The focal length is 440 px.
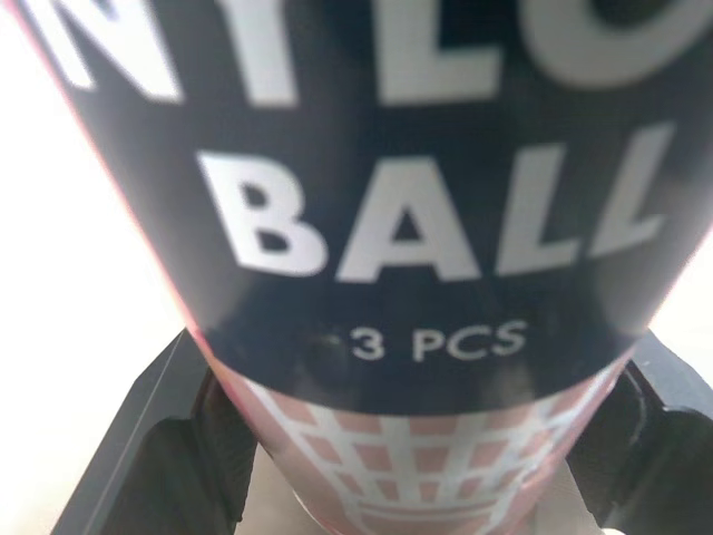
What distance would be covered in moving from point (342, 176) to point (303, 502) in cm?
6.2

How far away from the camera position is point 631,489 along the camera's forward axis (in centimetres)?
6.1

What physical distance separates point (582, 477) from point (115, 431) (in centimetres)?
7.0

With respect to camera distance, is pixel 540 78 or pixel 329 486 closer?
pixel 540 78

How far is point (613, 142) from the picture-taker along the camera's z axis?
36mm

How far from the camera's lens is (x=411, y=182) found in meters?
0.04

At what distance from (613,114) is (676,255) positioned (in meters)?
0.02

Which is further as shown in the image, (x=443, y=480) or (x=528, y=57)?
(x=443, y=480)

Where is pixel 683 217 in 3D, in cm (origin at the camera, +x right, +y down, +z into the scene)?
(3.3, -0.5, 4.4)

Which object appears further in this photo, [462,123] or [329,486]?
[329,486]

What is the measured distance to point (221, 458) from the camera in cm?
6.3

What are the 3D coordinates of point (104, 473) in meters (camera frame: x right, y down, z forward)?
(-0.032, 0.026, 0.054)

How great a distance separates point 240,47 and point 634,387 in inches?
2.43

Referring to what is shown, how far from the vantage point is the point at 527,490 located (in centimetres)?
6.4

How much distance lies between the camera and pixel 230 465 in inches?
2.58

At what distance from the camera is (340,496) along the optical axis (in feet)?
0.20

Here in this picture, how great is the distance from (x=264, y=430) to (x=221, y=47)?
0.05 metres

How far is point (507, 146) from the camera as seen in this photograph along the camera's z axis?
1.38 inches

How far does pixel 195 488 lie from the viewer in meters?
0.06

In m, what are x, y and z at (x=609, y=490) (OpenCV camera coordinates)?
(0.037, 0.033, 0.064)
